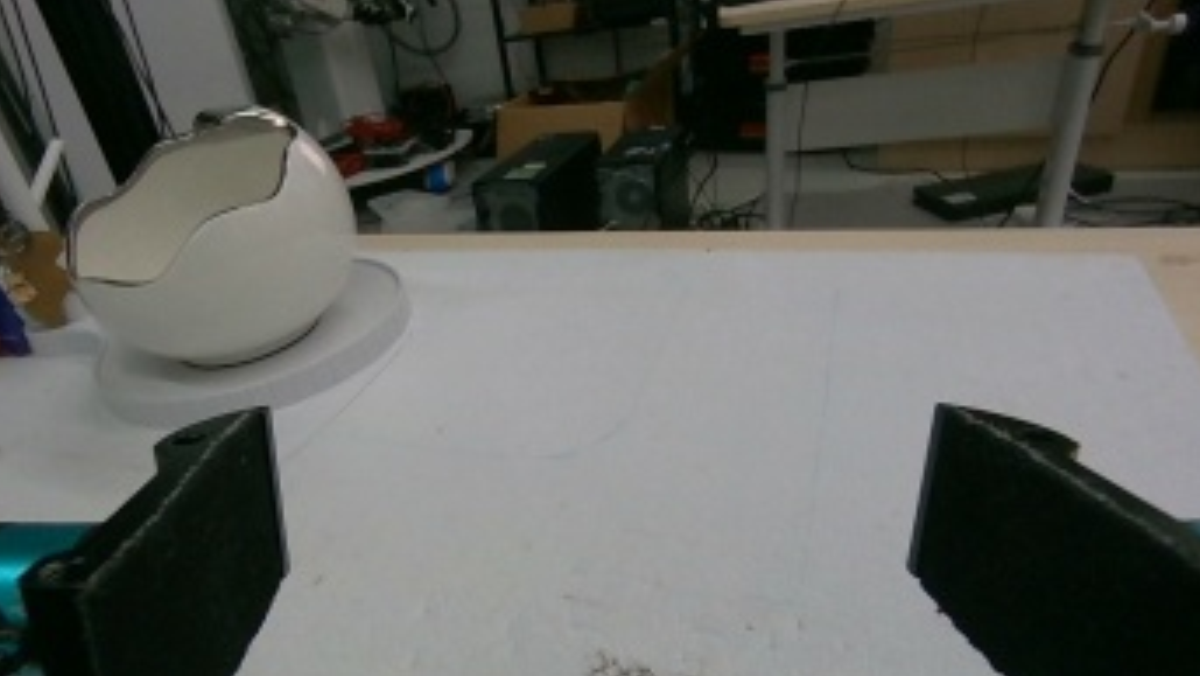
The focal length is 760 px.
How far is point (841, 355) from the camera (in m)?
0.315
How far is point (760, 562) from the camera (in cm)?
22.7
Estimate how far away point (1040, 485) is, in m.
0.076
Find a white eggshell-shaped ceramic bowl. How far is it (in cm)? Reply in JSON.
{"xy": [211, 250], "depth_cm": 31.5}
